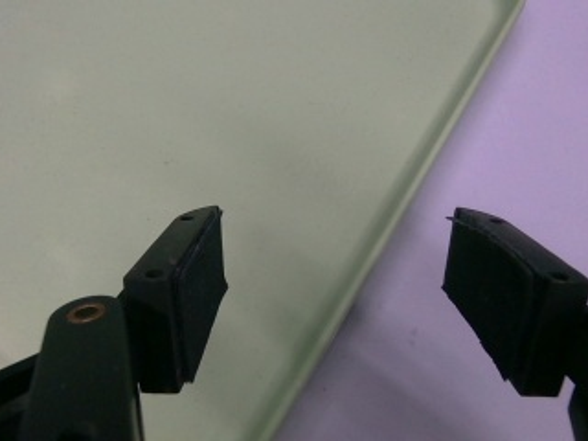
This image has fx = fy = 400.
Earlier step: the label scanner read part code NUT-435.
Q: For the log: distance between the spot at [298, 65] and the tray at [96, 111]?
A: about 3.5 inches
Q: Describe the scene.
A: Two black gripper jaws are open, one on the left and one on the right. Below them is a smooth, pale grey-white surface with a raised rim, possibly a tray, next to a plain purple surface. No small items are visible between the jaws.
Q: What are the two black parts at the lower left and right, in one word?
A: Gripper
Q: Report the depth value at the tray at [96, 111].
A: about 6.6 inches
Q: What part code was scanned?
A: The scanned part code was NUT-435.
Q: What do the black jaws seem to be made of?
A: Probably black plastic
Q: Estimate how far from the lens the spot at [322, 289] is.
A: about 5.5 inches
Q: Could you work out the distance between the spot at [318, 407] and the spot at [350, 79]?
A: about 5.1 inches
